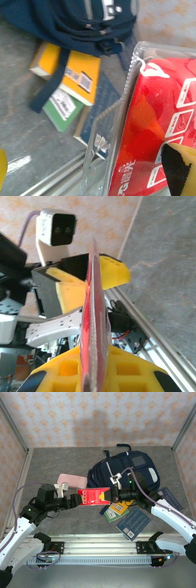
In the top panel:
Looking down the gripper's axis, how far ahead of the tips is the green book @ (63, 111) in cm?
Approximately 21.9 cm.
How far left or right of the fingertips is the packet @ (157, 126) in cm?
3.5 cm right, more or less.
How far is the orange-yellow book @ (74, 73) from my fingertips in cm?
approx 26.5 cm
In which direction and by how much should the end effector translate sideways to align with the green book @ (63, 111) in cm?
For the green book @ (63, 111): 3.8 cm left.
From the camera, how far is the packet @ (157, 126) in cm?
Around 8.6 cm.
